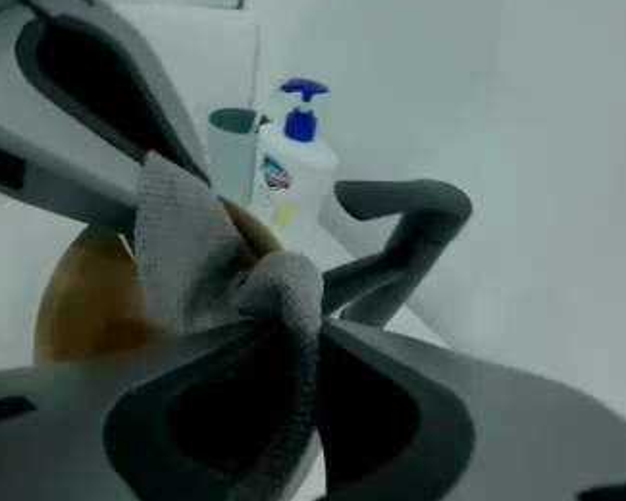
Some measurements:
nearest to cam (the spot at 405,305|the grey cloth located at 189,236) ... the grey cloth located at 189,236
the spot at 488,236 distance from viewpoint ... 26.1 centimetres
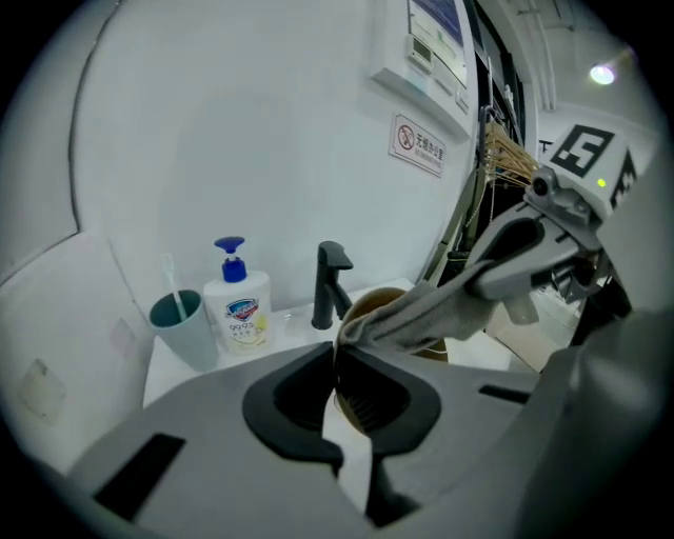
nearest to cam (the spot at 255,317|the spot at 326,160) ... the spot at 255,317
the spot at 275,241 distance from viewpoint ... 30.1 centimetres
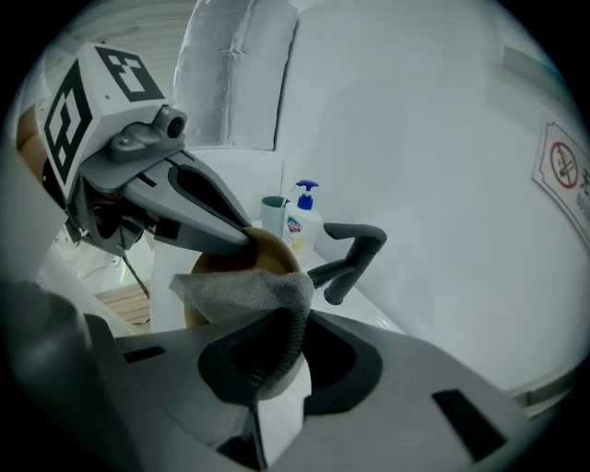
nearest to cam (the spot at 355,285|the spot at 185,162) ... the spot at 185,162
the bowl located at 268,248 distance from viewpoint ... 11.4 centimetres
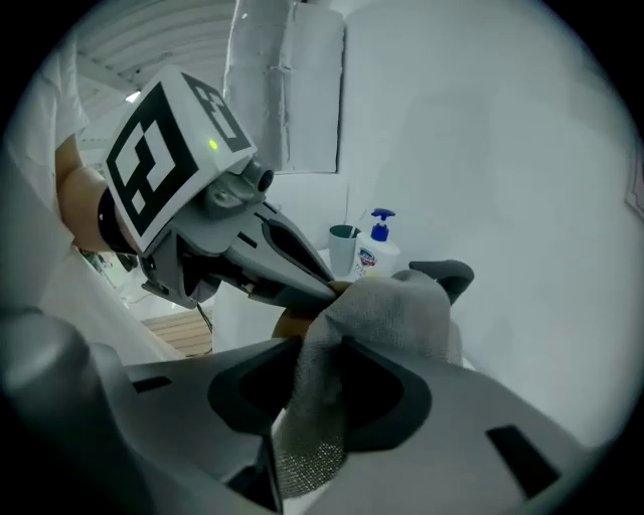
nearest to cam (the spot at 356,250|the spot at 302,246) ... the spot at 302,246
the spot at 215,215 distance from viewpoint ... 6.9 centimetres
